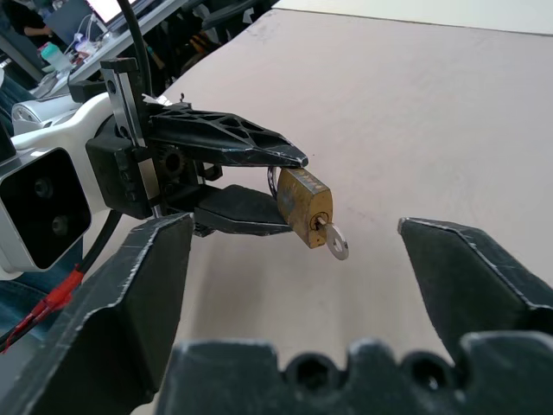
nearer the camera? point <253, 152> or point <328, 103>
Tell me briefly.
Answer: The closer one is point <253, 152>.
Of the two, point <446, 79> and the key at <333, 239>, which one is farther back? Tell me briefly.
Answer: Point <446, 79> sits farther back.
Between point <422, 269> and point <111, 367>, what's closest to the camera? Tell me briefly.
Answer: That's point <111, 367>.
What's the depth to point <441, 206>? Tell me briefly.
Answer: Roughly 6.7 in from the viewpoint.
